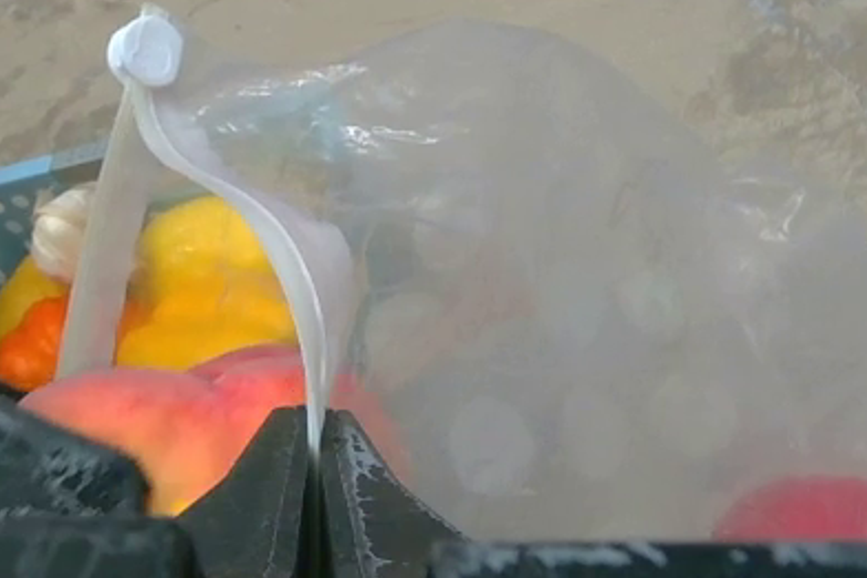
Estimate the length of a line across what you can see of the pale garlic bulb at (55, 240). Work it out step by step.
True span ≈ 3.8 cm
Opposite edges: (49, 276), (66, 189)
Span in the image = √((66 - 49)² + (276 - 189)²) = 89 px
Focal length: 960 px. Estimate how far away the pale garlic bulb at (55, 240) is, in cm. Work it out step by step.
Distance from the camera = focal length × true span / span in the image = 960 × 3.8 / 89 = 41.0 cm
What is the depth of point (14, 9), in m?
0.72
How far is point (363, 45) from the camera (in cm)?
54.5
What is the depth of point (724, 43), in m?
0.45
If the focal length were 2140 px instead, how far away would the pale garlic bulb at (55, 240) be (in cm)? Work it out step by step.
Distance from the camera = focal length × true span / span in the image = 2140 × 3.8 / 89 = 91.4 cm
